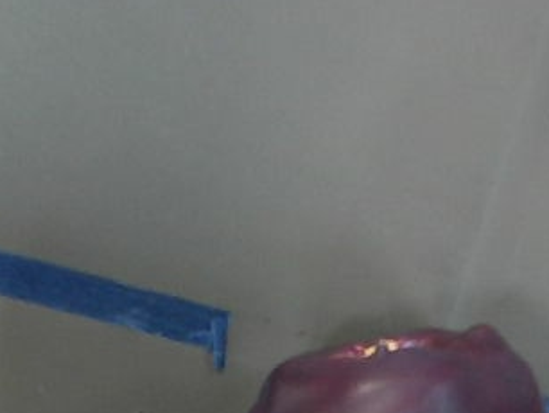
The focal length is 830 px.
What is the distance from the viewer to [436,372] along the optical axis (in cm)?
14.5

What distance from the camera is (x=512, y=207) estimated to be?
191 mm

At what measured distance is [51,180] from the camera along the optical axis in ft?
0.638

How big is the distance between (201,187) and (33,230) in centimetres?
3.9

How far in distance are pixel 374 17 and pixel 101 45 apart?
60mm

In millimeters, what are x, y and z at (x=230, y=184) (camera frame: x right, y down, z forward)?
(-10, -5, 193)

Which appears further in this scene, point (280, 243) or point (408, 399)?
point (280, 243)

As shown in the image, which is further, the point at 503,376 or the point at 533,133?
the point at 533,133

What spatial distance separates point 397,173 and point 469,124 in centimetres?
2.0

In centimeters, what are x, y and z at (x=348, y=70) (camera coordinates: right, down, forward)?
(1.7, -3.1, 18.9)

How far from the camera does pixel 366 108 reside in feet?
0.624

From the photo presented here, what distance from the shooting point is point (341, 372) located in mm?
154

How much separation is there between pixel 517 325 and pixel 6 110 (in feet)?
0.415

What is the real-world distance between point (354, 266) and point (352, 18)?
5.7 cm

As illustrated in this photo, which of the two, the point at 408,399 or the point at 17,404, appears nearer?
the point at 408,399

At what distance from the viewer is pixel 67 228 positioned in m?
0.195

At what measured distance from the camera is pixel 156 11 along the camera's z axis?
0.622 ft

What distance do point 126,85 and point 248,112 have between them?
0.027m

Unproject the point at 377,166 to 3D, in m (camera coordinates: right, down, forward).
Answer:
(0.024, -0.009, 0.192)

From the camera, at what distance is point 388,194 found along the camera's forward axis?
19.2cm

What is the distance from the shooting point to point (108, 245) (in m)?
0.195
